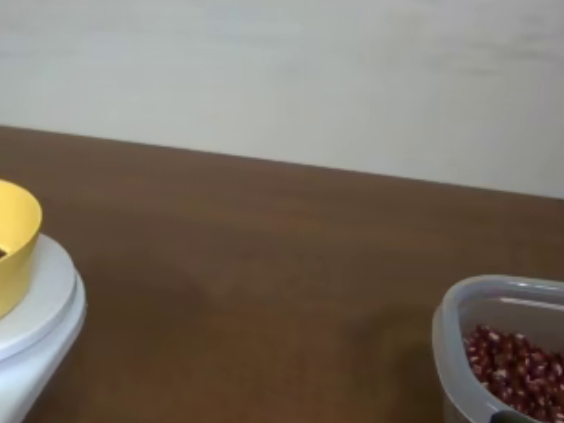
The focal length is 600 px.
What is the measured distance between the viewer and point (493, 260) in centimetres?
49.7

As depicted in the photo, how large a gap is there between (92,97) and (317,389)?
428 millimetres

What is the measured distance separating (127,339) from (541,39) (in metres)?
0.438

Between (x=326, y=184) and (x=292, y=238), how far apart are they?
0.118 m

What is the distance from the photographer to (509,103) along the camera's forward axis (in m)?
0.580

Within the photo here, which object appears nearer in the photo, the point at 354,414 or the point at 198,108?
the point at 354,414

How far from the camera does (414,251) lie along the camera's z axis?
499 millimetres

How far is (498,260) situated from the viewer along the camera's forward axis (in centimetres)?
49.8

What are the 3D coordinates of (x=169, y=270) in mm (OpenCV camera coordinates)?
(-85, 44, 438)

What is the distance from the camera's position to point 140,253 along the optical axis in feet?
1.489

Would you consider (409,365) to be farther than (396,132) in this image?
No

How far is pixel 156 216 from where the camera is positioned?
507 millimetres

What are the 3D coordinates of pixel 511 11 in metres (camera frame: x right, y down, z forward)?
(0.196, -0.173, 0.546)

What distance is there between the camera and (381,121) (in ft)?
1.979

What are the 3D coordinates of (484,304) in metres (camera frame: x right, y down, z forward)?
(0.104, 0.049, 0.326)

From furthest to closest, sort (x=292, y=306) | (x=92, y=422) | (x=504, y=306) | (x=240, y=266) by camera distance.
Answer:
(x=240, y=266)
(x=292, y=306)
(x=504, y=306)
(x=92, y=422)

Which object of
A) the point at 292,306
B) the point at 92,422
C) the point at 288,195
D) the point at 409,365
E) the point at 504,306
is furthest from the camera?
the point at 288,195

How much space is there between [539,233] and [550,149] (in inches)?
3.78

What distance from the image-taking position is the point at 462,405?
255 millimetres

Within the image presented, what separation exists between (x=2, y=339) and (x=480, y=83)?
0.468 meters

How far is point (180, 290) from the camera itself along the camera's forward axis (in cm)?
41.8

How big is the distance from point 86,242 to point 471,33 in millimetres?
383

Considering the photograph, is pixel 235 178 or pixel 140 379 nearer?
pixel 140 379
